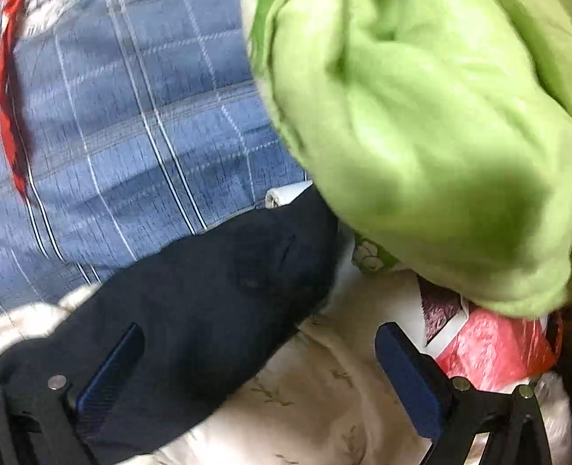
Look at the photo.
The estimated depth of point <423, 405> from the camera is 68 mm.
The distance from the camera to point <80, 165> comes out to 205 mm.
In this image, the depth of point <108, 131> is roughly 214 mm.
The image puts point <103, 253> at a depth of 227 mm.
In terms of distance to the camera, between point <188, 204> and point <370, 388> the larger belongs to point <188, 204>.
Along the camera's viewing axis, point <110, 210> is 227 mm out.
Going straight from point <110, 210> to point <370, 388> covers 261 mm.
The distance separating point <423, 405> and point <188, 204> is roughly 261 mm.
